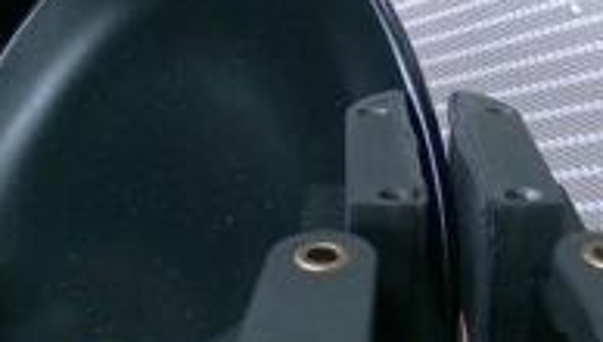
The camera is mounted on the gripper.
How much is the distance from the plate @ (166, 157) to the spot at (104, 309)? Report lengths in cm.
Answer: About 4.6 cm.
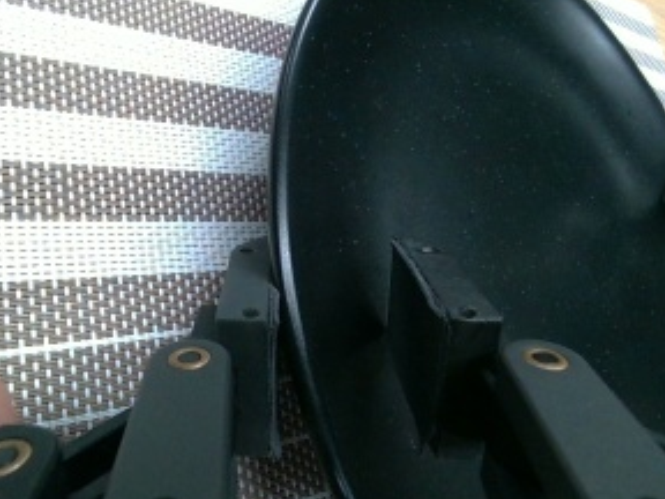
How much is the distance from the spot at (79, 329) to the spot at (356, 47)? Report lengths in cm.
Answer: About 8.3 cm.
